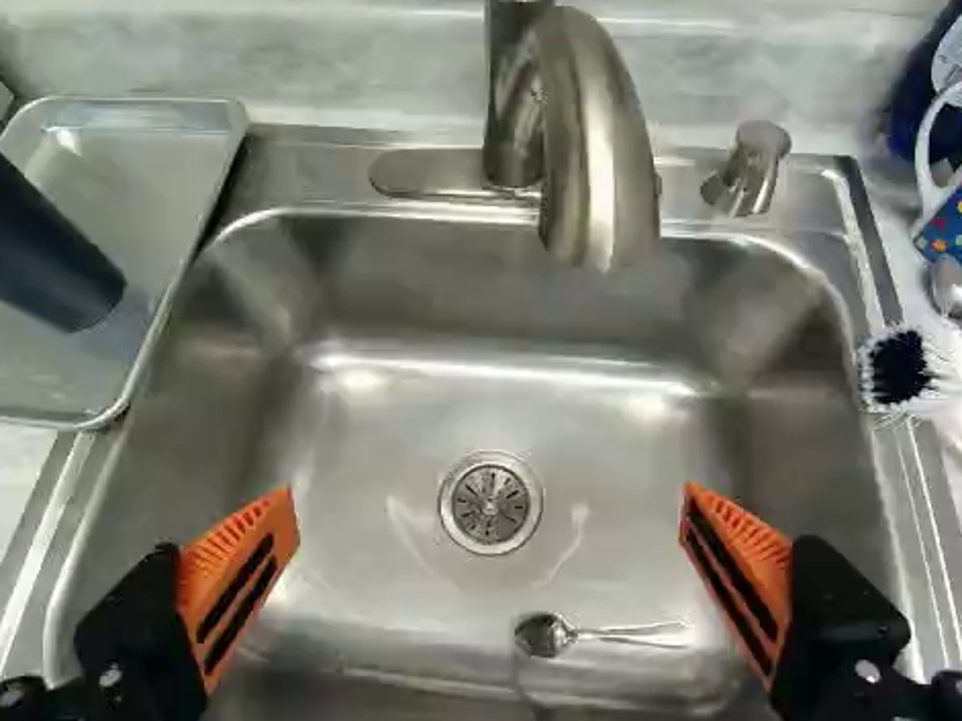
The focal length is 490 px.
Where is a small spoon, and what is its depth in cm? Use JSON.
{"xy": [542, 636], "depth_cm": 48.3}
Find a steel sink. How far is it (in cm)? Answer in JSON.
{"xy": [407, 429], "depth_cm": 57.2}
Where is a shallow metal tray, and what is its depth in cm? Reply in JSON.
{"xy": [148, 182], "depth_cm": 45.3}
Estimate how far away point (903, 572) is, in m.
0.308
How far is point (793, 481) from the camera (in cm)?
40.9
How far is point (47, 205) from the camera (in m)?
0.329
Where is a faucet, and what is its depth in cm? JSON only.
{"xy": [597, 139], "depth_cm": 19.0}
